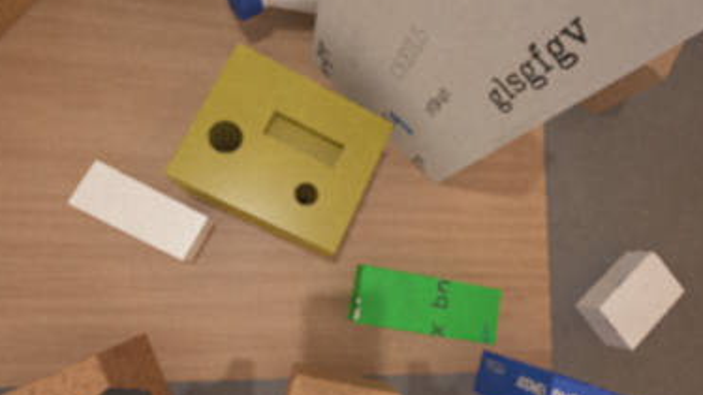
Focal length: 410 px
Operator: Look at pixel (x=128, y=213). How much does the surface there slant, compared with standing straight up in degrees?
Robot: 90
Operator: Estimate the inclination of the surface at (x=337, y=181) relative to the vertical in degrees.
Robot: 90
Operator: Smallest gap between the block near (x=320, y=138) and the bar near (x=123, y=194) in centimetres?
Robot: 0.8
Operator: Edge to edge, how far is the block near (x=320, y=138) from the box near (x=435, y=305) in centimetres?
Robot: 2.1
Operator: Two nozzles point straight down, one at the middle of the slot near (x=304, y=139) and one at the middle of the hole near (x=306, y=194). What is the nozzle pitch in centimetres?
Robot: 2.9
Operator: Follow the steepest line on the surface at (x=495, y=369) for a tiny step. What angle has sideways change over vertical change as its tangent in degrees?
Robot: 0
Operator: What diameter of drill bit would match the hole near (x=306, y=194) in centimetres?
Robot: 1.3
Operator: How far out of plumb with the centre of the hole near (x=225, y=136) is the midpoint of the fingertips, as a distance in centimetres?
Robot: 11.3
